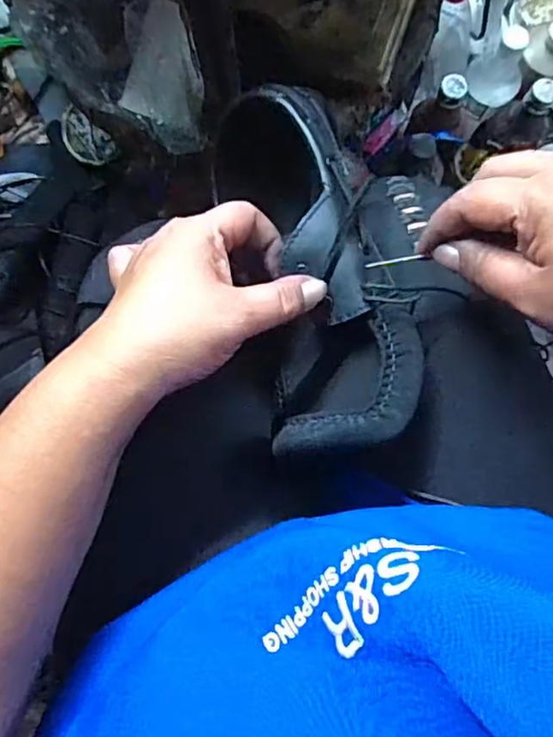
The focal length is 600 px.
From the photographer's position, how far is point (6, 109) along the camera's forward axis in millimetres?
831

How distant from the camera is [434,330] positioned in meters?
0.329

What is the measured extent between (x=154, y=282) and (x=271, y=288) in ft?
0.187

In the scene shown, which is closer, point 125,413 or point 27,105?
point 125,413

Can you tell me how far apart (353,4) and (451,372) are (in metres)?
0.352

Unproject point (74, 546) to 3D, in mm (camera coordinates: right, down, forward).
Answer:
(-89, 78, 268)

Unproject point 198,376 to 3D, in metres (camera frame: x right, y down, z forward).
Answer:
(-0.036, 0.003, 0.279)

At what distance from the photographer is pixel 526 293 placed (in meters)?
0.261

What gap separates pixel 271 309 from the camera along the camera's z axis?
0.289m

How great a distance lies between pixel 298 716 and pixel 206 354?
0.147m

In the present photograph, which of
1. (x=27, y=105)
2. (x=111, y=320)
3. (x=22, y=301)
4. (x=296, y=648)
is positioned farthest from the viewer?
(x=27, y=105)

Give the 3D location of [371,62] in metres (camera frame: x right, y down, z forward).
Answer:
(0.080, -0.256, 0.494)

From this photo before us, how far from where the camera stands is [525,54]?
2.328 feet

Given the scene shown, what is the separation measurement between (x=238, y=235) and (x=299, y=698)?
0.207 meters

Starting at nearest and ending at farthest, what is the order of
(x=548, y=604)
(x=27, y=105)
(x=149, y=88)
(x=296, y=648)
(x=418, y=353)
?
(x=296, y=648), (x=548, y=604), (x=418, y=353), (x=149, y=88), (x=27, y=105)

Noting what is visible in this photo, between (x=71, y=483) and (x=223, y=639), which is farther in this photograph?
(x=71, y=483)

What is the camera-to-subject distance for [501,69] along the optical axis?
2.259 ft

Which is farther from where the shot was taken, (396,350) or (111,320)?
(396,350)

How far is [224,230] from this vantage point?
0.971ft

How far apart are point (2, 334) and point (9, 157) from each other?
28.7cm

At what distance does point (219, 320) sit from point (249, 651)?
135mm

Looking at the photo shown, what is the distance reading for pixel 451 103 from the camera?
649 millimetres

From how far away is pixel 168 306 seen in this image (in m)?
0.264
